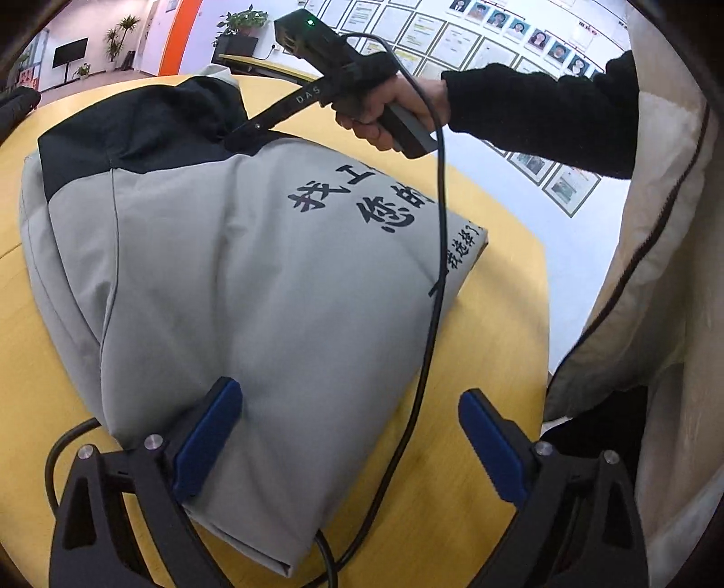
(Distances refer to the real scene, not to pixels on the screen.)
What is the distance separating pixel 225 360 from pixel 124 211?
0.410 ft

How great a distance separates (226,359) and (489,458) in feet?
0.38

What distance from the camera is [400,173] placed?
35.9 centimetres

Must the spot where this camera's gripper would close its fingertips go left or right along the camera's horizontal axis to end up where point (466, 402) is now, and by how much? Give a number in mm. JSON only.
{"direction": "right", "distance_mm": 45}

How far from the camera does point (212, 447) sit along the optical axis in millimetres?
78

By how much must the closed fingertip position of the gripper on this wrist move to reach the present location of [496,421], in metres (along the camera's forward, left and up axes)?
(-0.052, -0.048, -0.002)

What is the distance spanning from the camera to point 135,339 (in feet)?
0.31

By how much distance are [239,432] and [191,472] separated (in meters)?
0.04

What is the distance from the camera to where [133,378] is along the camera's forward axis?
3.40 inches

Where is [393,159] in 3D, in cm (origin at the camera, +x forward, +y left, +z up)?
(39.3, -6.6, 24.5)

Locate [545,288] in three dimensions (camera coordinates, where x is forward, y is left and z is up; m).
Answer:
(0.355, -0.301, 0.038)

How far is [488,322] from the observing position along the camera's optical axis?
0.737 feet

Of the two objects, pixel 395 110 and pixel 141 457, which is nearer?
pixel 141 457

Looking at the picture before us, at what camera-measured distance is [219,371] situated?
0.11m

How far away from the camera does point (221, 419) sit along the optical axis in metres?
0.09

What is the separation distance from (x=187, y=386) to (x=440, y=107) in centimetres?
29.4

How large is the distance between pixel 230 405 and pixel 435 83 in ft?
0.96

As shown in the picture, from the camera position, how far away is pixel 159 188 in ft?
0.48

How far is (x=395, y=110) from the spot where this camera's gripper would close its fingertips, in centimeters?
23.1

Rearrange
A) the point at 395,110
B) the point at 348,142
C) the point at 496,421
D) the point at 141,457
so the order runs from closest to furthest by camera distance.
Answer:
the point at 141,457
the point at 496,421
the point at 395,110
the point at 348,142

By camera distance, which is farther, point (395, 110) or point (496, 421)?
point (395, 110)

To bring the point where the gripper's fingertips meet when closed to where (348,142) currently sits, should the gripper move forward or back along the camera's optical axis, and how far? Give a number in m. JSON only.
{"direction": "forward", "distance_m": 0.230}

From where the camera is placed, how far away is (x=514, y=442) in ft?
0.22

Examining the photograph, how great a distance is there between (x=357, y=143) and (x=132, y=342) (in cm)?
41.0

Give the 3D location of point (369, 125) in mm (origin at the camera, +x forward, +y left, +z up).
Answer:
(215, -16, 173)

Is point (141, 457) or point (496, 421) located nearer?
point (141, 457)

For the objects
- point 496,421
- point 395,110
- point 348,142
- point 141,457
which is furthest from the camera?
point 348,142
